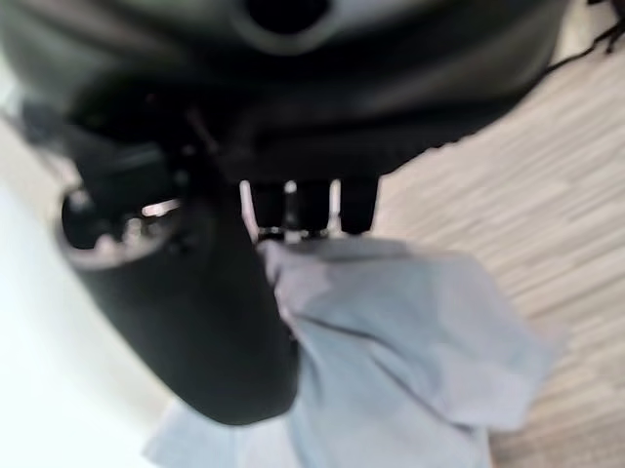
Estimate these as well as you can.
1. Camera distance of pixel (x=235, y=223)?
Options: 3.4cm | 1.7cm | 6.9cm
6.9cm
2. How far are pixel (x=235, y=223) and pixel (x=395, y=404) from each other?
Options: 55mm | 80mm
80mm
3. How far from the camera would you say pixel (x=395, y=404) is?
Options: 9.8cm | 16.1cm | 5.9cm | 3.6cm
9.8cm
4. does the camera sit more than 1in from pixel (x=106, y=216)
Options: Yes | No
Yes
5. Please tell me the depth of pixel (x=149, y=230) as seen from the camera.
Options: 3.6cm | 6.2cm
6.2cm
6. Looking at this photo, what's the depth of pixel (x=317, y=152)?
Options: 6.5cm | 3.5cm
6.5cm
